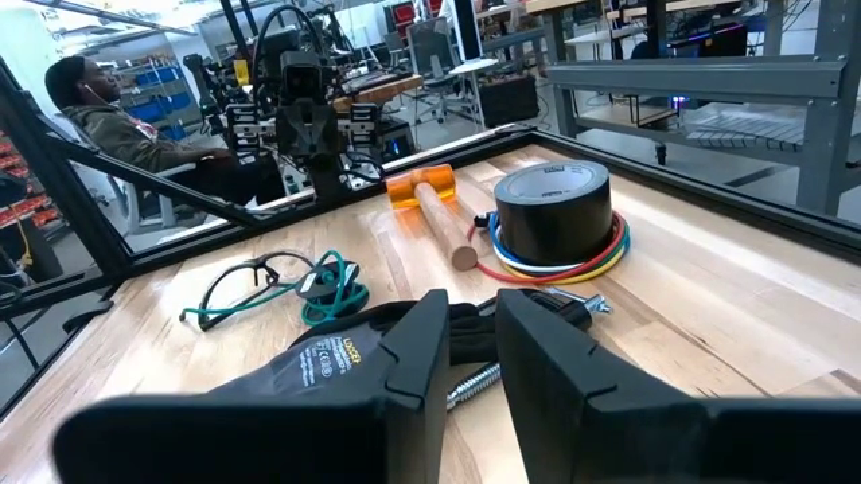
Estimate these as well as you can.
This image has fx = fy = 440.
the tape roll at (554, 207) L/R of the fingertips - right
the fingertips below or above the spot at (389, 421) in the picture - above
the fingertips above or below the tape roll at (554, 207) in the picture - below
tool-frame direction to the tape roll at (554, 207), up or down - down
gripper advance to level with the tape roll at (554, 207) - 26.1cm
